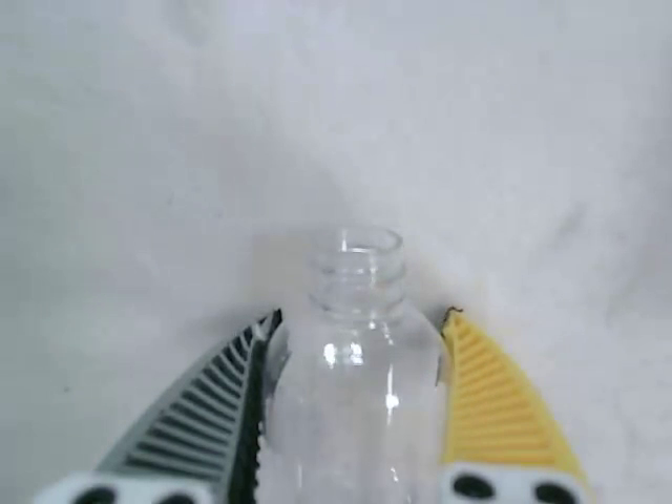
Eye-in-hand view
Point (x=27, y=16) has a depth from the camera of 11.1 cm.
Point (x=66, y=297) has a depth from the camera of 13.9 cm.
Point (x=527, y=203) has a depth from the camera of 12.7 cm.
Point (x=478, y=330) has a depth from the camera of 14.4 cm.
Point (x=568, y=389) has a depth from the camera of 14.8 cm.
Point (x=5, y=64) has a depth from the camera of 11.4 cm.
